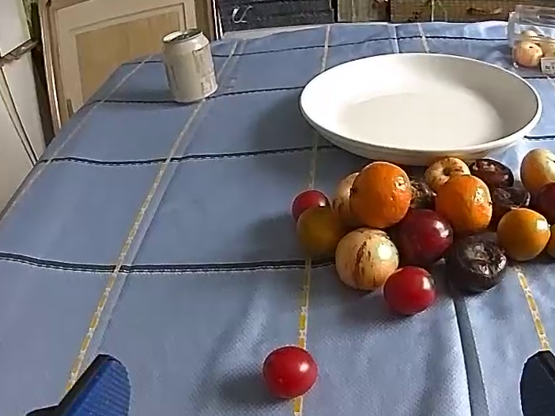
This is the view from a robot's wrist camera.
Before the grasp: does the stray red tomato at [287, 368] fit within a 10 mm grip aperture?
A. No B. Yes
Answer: A. No
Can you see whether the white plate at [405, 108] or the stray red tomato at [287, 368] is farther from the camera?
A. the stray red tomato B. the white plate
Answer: B. the white plate
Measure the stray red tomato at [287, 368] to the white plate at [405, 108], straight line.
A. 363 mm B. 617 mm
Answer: A. 363 mm
